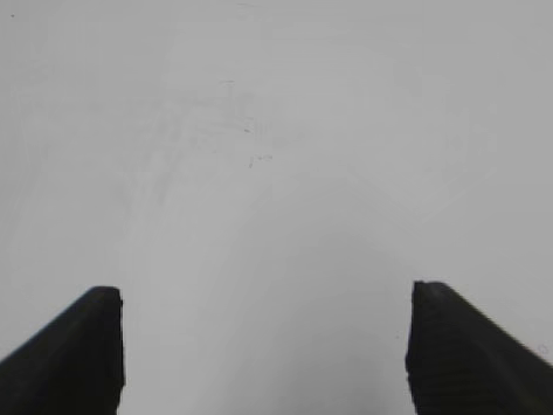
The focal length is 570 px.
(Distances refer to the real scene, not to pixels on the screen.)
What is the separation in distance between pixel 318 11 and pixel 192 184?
25.1 cm

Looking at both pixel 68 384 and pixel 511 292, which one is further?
pixel 511 292

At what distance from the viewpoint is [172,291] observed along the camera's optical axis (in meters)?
0.393

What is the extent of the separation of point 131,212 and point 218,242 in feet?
0.232

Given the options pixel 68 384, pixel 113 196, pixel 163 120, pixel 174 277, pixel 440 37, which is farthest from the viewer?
pixel 440 37

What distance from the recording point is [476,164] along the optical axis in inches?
18.45

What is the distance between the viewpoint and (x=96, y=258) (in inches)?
15.96

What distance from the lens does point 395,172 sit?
46.1 cm

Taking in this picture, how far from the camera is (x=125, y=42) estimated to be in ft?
1.789

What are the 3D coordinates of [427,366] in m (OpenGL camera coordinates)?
(0.029, -0.031, -0.111)

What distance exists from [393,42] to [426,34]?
0.119 ft

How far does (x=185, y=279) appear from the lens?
39.8 centimetres

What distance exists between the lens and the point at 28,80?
0.511 metres

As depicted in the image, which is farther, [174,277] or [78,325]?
[174,277]

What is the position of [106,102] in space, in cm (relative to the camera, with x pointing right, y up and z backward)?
(-14.7, 9.1, -49.8)

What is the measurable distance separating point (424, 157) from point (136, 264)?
245 millimetres

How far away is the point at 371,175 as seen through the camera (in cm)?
45.9

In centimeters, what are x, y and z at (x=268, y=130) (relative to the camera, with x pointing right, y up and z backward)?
(-0.7, 6.5, -48.4)

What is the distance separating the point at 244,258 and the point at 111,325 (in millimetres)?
300

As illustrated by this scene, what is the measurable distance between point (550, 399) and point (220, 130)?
42.3cm

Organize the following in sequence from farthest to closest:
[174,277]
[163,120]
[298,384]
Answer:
[163,120], [174,277], [298,384]

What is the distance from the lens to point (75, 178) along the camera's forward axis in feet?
1.469

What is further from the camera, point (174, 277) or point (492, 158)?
point (492, 158)
